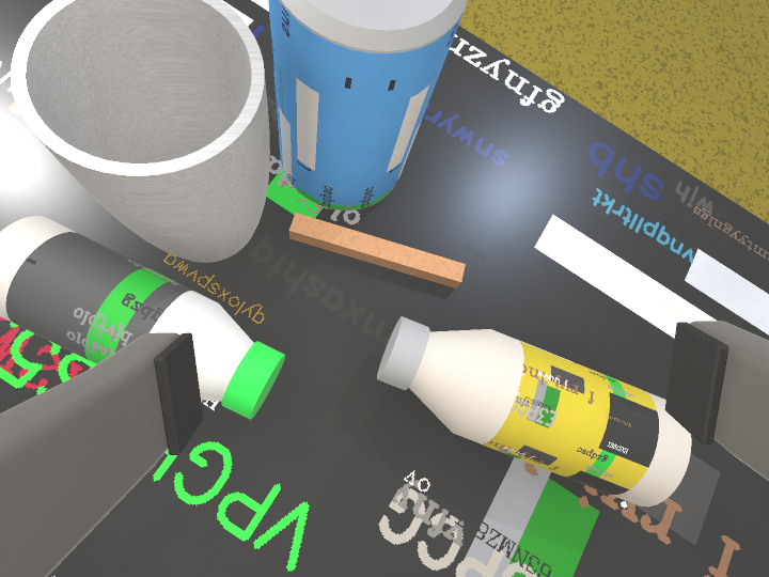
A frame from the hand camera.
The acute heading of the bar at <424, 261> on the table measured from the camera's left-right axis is 14°.
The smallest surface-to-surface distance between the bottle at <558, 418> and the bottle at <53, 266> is 41 mm.
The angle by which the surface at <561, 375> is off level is 28°.
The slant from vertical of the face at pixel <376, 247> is 90°.
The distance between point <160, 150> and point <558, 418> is 210 mm.
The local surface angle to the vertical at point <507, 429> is 46°.
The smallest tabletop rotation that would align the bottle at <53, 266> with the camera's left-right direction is 25°.
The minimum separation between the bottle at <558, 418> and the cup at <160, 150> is 77 mm.
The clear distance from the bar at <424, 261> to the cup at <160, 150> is 15 mm.
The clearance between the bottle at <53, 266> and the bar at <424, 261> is 50 mm.
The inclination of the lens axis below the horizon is 71°.
